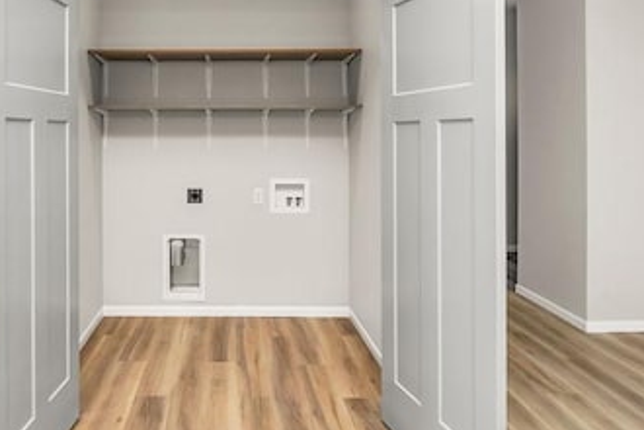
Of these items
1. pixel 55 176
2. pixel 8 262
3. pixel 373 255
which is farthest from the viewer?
pixel 373 255

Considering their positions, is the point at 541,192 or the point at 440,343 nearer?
the point at 440,343

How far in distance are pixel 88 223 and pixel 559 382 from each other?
285cm

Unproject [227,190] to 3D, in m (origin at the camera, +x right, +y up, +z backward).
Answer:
(-0.69, 0.18, -4.34)

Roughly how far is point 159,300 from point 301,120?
5.39 ft

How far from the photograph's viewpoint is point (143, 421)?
2733 millimetres

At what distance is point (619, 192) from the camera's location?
436 cm

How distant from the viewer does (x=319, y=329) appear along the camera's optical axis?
13.8 ft

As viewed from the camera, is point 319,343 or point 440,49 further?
point 319,343

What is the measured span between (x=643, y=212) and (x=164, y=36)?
3.42 m

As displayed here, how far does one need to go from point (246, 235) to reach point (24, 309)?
2378 millimetres

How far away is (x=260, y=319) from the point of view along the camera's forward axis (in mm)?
4355

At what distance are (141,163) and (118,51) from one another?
84 cm

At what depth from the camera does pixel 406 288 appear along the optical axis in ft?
8.64

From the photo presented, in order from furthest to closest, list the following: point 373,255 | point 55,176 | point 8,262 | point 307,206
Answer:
1. point 307,206
2. point 373,255
3. point 55,176
4. point 8,262

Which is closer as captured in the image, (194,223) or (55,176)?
(55,176)

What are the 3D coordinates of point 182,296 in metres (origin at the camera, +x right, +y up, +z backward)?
(-1.02, -0.58, -4.34)

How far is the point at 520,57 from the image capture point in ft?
16.8

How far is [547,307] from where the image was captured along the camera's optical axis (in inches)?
192

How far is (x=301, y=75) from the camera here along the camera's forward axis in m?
4.30

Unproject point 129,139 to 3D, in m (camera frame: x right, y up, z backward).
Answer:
(-1.38, 0.54, -4.19)

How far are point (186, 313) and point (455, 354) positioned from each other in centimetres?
253

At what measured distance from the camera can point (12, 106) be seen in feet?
6.27
